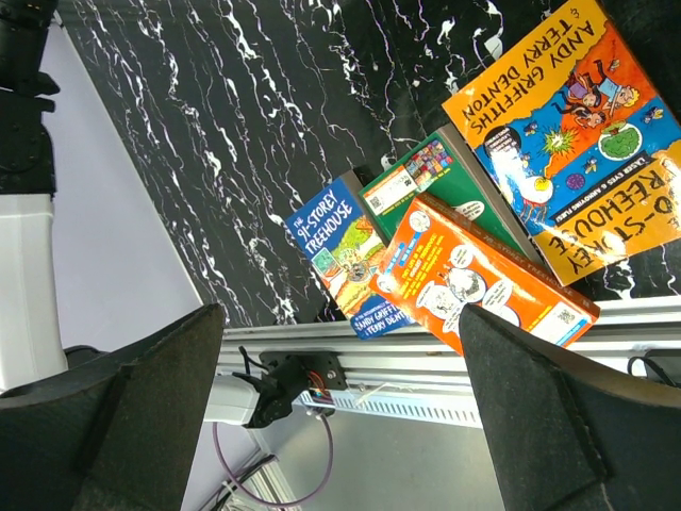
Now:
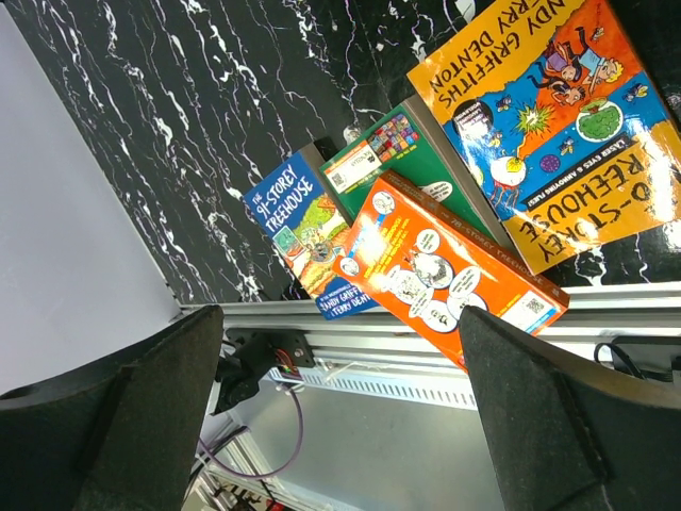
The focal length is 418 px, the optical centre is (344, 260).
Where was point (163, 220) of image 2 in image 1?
[206, 247]
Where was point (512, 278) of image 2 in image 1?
[542, 290]
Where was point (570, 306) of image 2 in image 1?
[601, 318]
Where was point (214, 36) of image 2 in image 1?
[265, 78]
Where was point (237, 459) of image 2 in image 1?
[261, 489]
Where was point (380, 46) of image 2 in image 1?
[416, 82]
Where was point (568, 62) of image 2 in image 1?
[588, 90]
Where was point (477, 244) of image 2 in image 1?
[508, 257]
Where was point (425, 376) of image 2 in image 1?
[457, 396]
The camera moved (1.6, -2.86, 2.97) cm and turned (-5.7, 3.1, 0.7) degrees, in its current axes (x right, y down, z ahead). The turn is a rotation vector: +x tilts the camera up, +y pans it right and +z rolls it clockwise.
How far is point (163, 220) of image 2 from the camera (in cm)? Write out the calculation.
Same point in image 1: (206, 247)
Lens distortion: small
Corrected for the turn = (206, 247) rotated by (5.7, -3.1, -0.7) degrees = (179, 206)
Parallax in x = 179 − 163 = 16 px
Pixels from centre = 179 − 344 = -165 px
Depth = (focal length × move right − pixels from centre × move ahead) ÷ parallax = (418 × 1.6 − (-165) × 2.97) ÷ 16 = (668.8 − (-490.05)) ÷ 16 = 1158.85 ÷ 16 = 72.4 cm
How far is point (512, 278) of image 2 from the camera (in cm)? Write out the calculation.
Same point in image 1: (542, 290)
Lens distortion: small
Corrected for the turn = (542, 290) rotated by (5.7, -3.1, -0.7) degrees = (515, 246)
Parallax in y = 246 − 278 = -32 px
Pixels from centre = 246 − 260 = -14 px
Depth = (focal length × move down − pixels from centre × move ahead) ÷ parallax = (418 × (-2.86) − (-14) × 2.97) ÷ (-32) = (-1195.48 − (-41.58)) ÷ (-32) = -1153.9 ÷ (-32) = 36.1 cm
